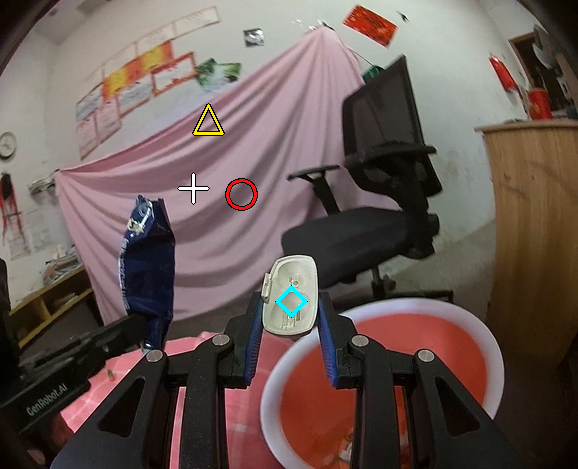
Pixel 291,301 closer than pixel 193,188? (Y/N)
Y
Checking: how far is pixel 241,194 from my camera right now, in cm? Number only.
98.2
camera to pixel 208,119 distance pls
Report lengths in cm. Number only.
90.1
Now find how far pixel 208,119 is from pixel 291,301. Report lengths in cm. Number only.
106.6
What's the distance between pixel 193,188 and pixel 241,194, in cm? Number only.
23.9
